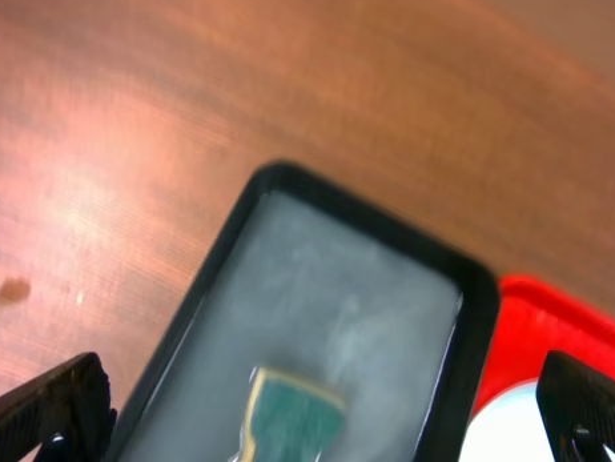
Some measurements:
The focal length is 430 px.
> How far is the black tray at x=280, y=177 from where the fingertips are?
Close to 21.0 centimetres.
> How far is the green sponge from where the fingertips are?
Close to 19.8 centimetres.
